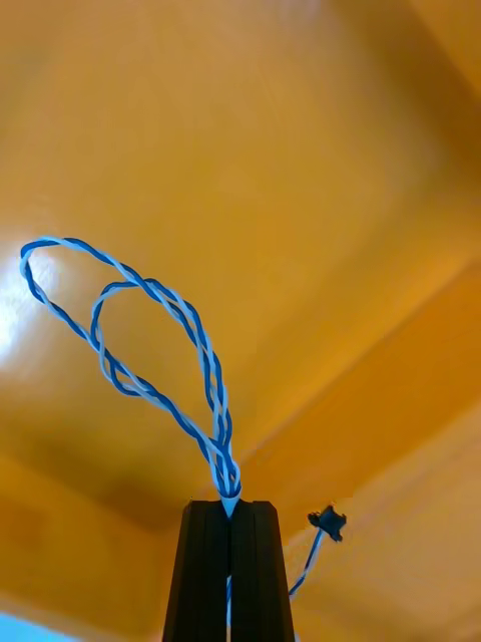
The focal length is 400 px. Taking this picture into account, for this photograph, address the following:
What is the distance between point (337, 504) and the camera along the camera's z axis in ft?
0.59

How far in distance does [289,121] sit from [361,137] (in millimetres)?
32

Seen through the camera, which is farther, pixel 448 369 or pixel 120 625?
pixel 120 625

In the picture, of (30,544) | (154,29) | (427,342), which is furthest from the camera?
(30,544)

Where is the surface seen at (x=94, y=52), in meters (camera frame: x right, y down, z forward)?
(-0.053, -0.104, 0.151)

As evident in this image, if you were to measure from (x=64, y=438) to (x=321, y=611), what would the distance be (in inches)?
10.28

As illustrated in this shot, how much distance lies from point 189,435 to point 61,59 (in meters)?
0.20

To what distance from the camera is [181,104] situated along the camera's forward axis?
0.525 feet

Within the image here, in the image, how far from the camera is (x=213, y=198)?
177 millimetres

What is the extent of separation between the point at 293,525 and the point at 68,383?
5.47 inches

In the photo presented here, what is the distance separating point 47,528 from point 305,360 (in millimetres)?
179

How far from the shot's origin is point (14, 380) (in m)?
0.22

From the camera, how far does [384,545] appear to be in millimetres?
290

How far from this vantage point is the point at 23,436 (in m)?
0.23

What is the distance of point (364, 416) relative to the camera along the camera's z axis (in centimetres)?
19.5

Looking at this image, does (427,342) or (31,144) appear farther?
(427,342)

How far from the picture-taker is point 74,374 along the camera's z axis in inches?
8.50

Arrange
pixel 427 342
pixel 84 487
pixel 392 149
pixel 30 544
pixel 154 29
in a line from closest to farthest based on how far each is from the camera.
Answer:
pixel 154 29, pixel 392 149, pixel 427 342, pixel 30 544, pixel 84 487

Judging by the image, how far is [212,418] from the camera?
0.751 feet

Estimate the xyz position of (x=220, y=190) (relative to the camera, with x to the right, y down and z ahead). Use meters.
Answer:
(-0.005, -0.058, 0.175)

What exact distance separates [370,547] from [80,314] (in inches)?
10.41

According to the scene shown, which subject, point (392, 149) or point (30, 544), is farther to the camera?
point (30, 544)

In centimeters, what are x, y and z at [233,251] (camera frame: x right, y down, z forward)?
(0.1, -3.3, 18.8)
